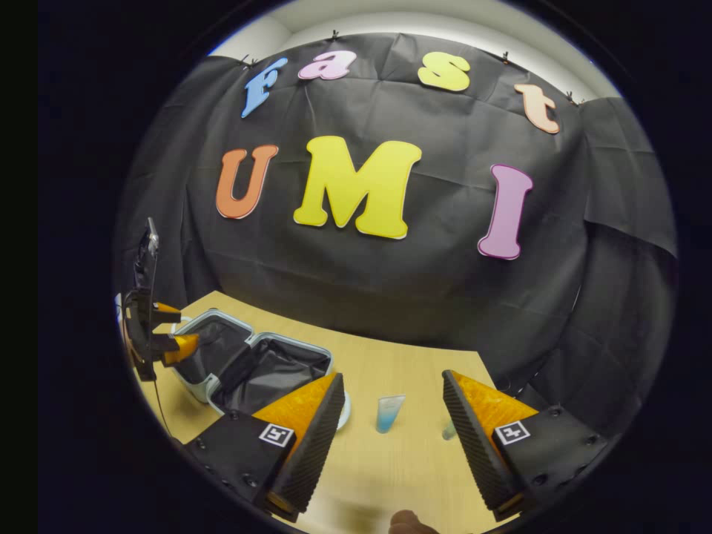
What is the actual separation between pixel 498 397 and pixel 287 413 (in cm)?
10.9

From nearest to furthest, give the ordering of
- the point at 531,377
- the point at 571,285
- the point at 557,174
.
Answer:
the point at 557,174, the point at 571,285, the point at 531,377

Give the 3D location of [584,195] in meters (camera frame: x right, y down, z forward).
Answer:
(0.863, -0.334, 0.529)

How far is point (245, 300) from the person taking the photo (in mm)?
915

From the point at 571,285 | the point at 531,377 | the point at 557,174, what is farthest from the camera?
the point at 531,377

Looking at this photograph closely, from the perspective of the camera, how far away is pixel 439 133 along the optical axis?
58.7 centimetres

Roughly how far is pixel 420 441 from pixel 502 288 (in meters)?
0.585

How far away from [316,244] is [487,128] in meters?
0.723

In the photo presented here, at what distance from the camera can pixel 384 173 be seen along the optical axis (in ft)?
2.087

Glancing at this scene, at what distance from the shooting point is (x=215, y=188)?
2.783ft

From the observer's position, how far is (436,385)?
558mm

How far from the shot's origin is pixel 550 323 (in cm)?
65.6

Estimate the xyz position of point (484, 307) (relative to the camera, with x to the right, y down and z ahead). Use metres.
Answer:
(0.423, 0.154, 0.679)

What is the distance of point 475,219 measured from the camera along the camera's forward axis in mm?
593

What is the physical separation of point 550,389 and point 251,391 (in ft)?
3.736

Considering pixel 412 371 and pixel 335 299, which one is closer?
pixel 412 371

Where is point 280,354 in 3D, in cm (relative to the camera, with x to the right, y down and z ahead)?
(-22.1, 27.2, 59.3)

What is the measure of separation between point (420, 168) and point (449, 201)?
0.140 meters

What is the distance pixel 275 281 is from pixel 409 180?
0.606 metres

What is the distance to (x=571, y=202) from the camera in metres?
0.549

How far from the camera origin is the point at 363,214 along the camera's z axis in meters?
0.677

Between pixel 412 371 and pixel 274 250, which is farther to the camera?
pixel 274 250

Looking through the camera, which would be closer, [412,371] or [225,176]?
[412,371]
